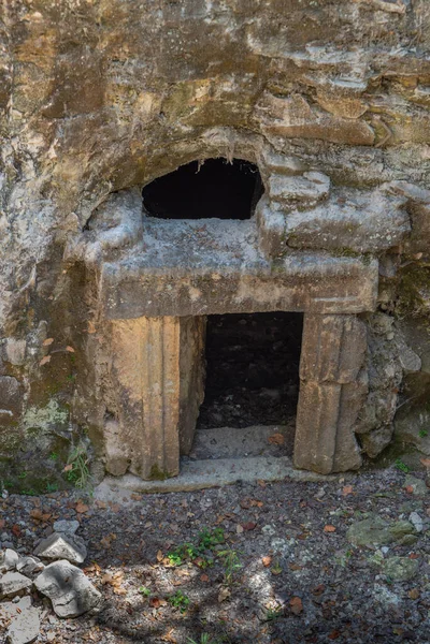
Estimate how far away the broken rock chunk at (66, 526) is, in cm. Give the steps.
Opposite edges: (52, 526), (79, 527)
Actual span ≈ 18.0 cm
Apparent span = √((79 − 52)² + (527 − 526)²) = 27 px
Focal length ≈ 860 px
Depth = focal length × actual span / apparent span = 860 × 18.0 / 27 = 573.3 cm
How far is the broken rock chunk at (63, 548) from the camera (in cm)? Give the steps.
Opposite edges: (36, 547), (86, 555)
Actual span ≈ 32.9 cm
Apparent span = √((86 − 36)² + (555 − 547)²) = 51 px
Depth = focal length × actual span / apparent span = 860 × 32.9 / 51 = 554.8 cm
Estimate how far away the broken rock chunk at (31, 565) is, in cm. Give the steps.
Opposite edges: (16, 566), (44, 566)
Actual span ≈ 17.6 cm
Apparent span = 44 − 16 = 28 px
Depth = focal length × actual span / apparent span = 860 × 17.6 / 28 = 540.6 cm
